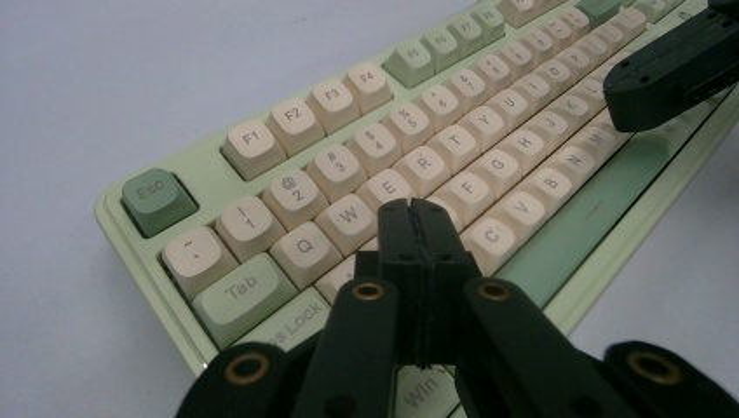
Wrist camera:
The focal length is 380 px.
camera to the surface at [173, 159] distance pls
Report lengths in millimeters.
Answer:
141 millimetres
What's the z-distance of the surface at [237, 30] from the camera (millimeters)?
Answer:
239 millimetres
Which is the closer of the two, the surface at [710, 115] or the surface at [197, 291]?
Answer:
the surface at [197, 291]
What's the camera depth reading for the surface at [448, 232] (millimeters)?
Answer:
85 millimetres
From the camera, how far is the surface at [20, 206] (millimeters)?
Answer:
161 millimetres
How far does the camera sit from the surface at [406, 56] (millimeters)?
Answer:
172 millimetres
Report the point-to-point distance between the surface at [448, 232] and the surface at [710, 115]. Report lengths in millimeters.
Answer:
193 millimetres
